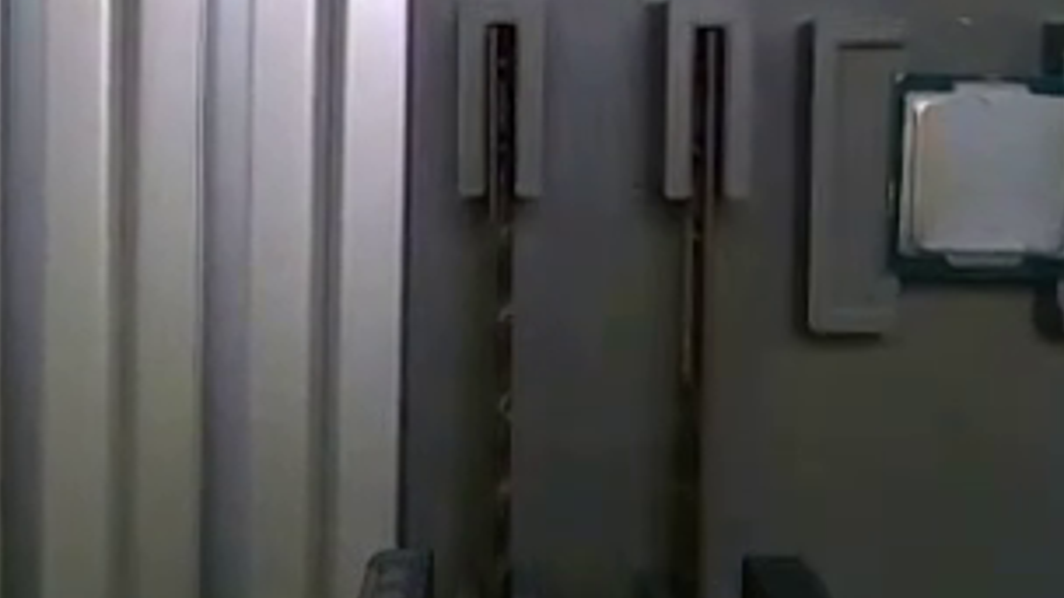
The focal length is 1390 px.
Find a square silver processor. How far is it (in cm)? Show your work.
Pixel: (992, 152)
Opposite edges: (986, 265), (994, 83)
Size in the image = sqrt((994 - 986)^2 + (265 - 83)^2) = 182 px
Real size ≈ 3.3 cm
Depth = focal length * real size / size in the image = 1390 * 3.3 / 182 = 25.2 cm
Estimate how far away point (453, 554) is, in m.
0.266
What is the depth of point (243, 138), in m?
0.265
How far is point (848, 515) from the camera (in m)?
0.265
